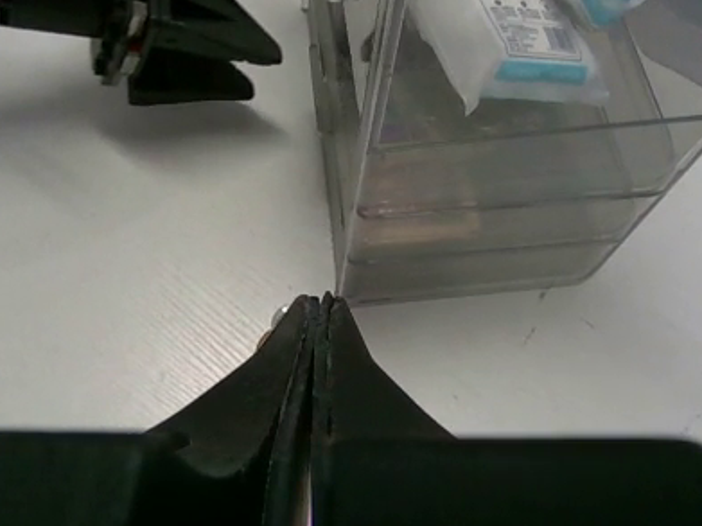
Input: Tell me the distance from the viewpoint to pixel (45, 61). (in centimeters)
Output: Close to 49 centimeters.
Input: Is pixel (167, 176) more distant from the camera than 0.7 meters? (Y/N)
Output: N
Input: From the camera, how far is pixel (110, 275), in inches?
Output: Estimated at 17 inches.
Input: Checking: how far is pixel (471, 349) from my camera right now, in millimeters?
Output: The depth is 419 millimeters.
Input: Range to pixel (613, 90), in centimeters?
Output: About 31 centimeters.
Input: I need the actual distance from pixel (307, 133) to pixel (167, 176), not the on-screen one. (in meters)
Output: The distance is about 0.10 meters.
